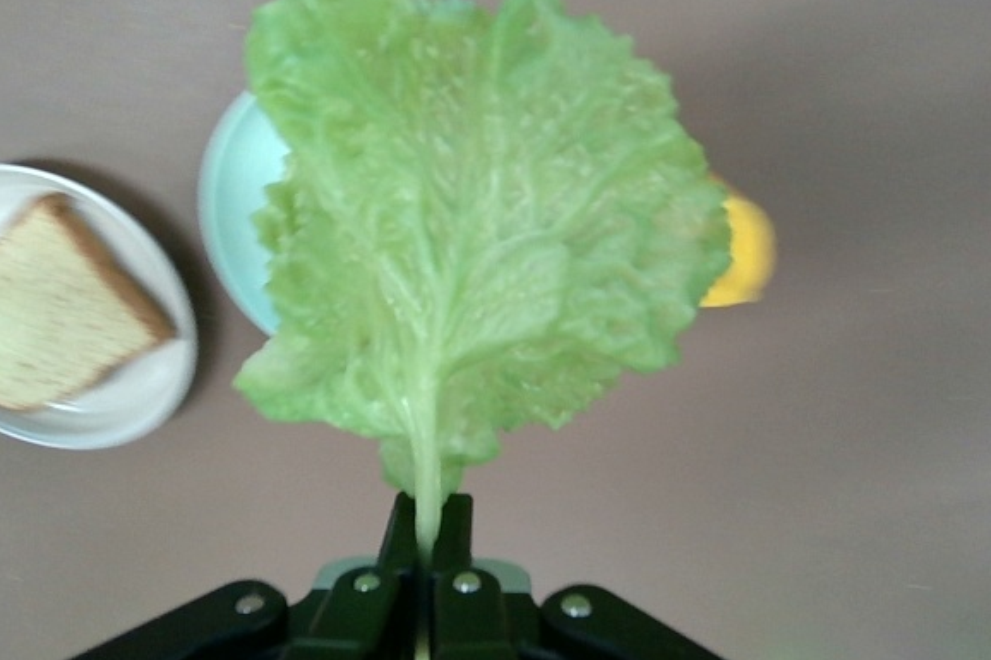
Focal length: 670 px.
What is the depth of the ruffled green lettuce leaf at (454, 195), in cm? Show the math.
Actual size ≈ 13.6 cm
Edges: (266, 417), (599, 25)
Size in the image = √((599 − 266)² + (417 − 25)²) = 514 px
Depth = focal length × actual size / size in the image = 670 × 13.6 / 514 = 17.7 cm
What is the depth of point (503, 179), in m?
0.161
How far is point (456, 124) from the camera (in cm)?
15.8
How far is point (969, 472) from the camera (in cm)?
46.7
